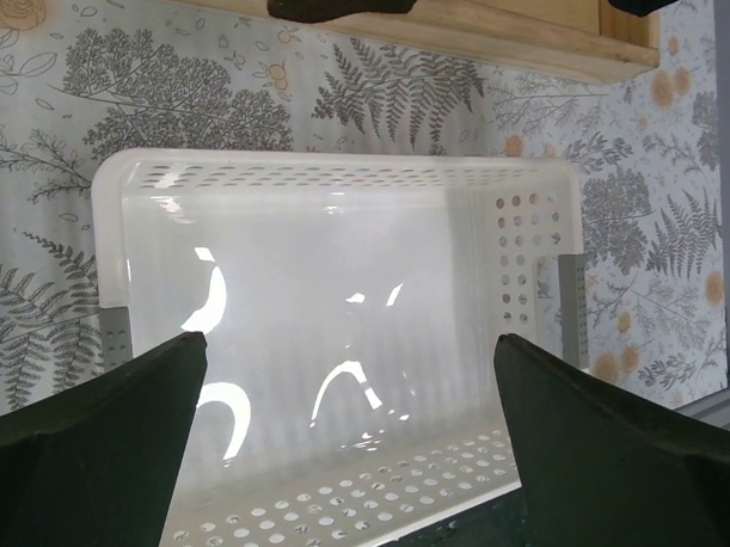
Along the camera's viewing axis, point <176, 141> is 12in out.
For point <586, 204> versus point <715, 51>, the deeper object is point <715, 51>.
Compared with point <100, 258>, point <345, 438> is farther from the lens by 6in.
In camera coordinates, point <257, 47> has a depth of 13in.
distance from point <257, 47> to point <691, 289> is roughly 21in
Point <691, 289> lies at roughly 23in from the camera.
Point <100, 258> and point <586, 204> sit about 17in from each other.
